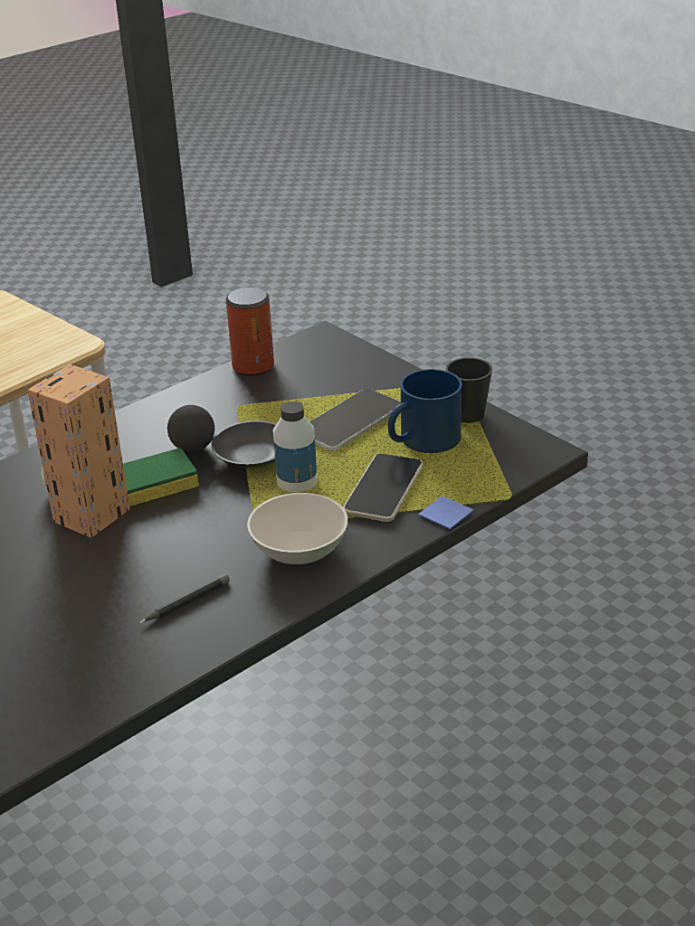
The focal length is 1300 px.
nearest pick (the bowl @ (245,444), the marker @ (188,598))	the marker
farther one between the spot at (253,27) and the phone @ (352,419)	the spot at (253,27)
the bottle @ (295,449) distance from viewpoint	6 feet
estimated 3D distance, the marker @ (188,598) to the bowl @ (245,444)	1 foot
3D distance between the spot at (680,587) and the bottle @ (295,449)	4 feet
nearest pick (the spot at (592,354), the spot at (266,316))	the spot at (266,316)
